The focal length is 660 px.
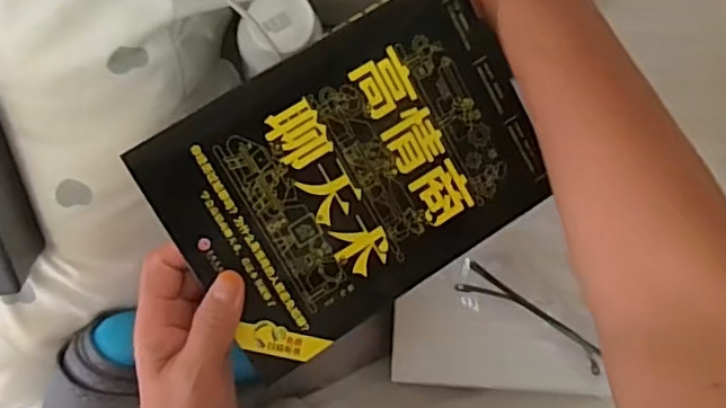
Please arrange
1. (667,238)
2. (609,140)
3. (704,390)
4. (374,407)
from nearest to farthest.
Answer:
(704,390), (667,238), (609,140), (374,407)

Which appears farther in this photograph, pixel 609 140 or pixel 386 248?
pixel 386 248

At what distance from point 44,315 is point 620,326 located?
1.178ft

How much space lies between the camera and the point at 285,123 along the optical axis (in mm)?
352

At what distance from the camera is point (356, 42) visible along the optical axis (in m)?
0.361

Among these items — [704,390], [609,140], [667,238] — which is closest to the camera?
[704,390]

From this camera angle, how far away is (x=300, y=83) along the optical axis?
0.353 metres

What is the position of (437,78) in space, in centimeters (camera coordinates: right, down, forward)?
(4.2, -7.1, 37.7)

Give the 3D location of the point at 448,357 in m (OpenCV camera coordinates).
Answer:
(0.067, 0.122, 0.530)

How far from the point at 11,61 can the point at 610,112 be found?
31.2 centimetres

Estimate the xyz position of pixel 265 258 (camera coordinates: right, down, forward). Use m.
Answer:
(-0.053, 0.029, 0.355)

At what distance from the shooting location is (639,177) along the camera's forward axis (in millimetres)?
309

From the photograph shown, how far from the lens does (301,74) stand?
0.354 metres

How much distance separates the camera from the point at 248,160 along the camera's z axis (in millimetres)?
347

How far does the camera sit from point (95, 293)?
0.443 m

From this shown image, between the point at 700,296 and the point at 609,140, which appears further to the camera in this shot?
the point at 609,140

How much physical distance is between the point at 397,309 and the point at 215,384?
21.9 centimetres

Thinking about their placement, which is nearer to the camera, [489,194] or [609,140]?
[609,140]

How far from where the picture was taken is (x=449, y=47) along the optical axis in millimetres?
377

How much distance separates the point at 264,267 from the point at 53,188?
5.94 inches

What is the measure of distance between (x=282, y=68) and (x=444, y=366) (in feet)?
0.952

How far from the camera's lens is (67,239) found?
0.425 meters

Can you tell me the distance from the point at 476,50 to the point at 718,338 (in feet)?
0.643
